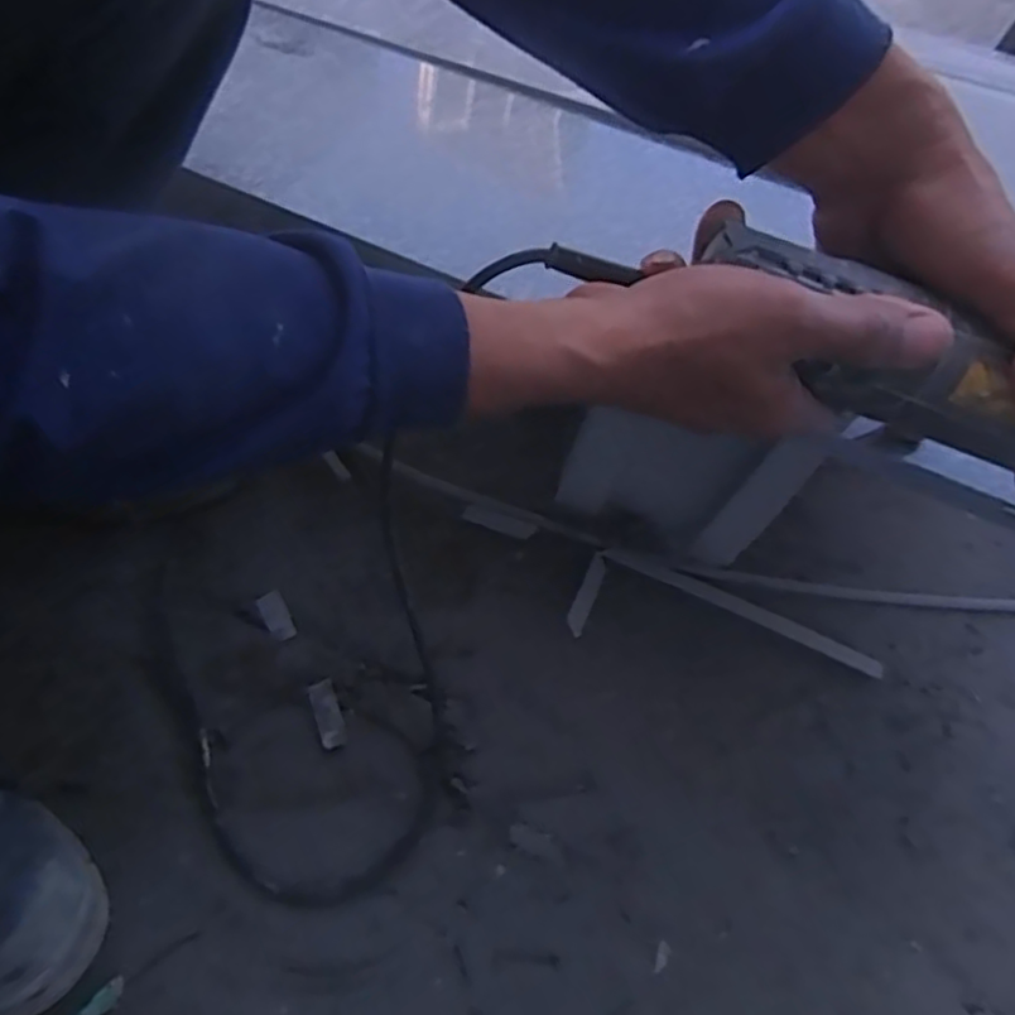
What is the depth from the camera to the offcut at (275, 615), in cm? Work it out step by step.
Edges: (264, 594), (287, 640)
Physical size across the view ~ 3.9 cm
Size in pixels = sqrt((287 - 264)**2 + (640 - 594)**2) = 51 px
Focal length ~ 780 px
Depth = focal length * physical size / size in pixels = 780 * 3.9 / 51 = 59.6 cm
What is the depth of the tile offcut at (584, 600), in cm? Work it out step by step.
Edges: (604, 553), (571, 633)
Physical size across the view ~ 6.5 cm
Size in pixels = sqrt((604 - 571)**2 + (633 - 553)**2) = 87 px
Depth = focal length * physical size / size in pixels = 780 * 6.5 / 87 = 58.3 cm
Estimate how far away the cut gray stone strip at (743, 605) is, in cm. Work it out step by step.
Edges: (609, 550), (884, 671)
Physical size across the view ~ 22.4 cm
Size in pixels = sqrt((884 - 609)**2 + (671 - 550)**2) = 300 px
Depth = focal length * physical size / size in pixels = 780 * 22.4 / 300 = 58.2 cm
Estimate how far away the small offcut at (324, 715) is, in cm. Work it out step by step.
Edges: (318, 681), (337, 749)
Physical size across the view ~ 4.9 cm
Size in pixels = sqrt((337 - 318)**2 + (749 - 681)**2) = 71 px
Depth = focal length * physical size / size in pixels = 780 * 4.9 / 71 = 53.8 cm
